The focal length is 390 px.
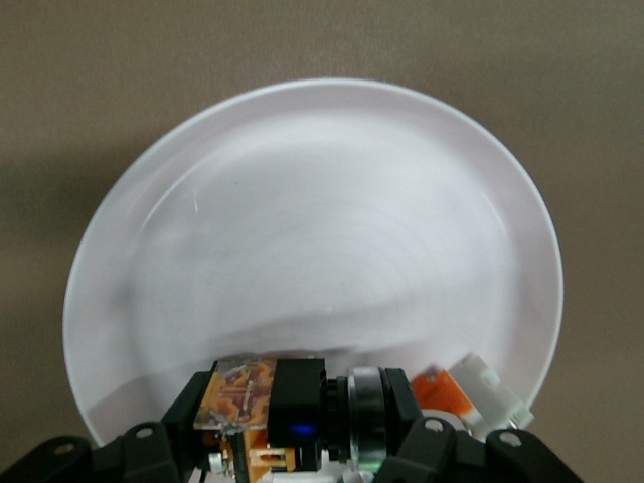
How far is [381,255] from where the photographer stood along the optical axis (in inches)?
6.08

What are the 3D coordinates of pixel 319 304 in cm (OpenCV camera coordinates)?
(-0.2, 2.5, 15.6)

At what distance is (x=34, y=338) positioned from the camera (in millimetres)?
144

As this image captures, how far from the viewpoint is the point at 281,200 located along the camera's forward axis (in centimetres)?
14.2

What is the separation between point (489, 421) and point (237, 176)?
0.435ft

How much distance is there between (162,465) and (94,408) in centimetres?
6.6

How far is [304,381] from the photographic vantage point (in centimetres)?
13.6

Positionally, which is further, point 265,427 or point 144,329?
point 144,329

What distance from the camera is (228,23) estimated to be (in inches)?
5.01

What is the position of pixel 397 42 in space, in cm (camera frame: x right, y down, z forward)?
(2.6, -7.1, 13.7)

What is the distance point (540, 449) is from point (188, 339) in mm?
120

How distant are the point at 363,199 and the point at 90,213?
9.8cm

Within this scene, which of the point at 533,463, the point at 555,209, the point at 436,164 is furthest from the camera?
the point at 555,209

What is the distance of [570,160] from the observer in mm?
160

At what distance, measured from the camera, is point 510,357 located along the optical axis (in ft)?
0.56

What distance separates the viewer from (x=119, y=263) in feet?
0.44

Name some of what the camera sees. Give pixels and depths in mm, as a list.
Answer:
- white-and-orange scrap (473, 395): 163 mm
- orange switch (267, 408): 128 mm
- pink plate (311, 253): 150 mm
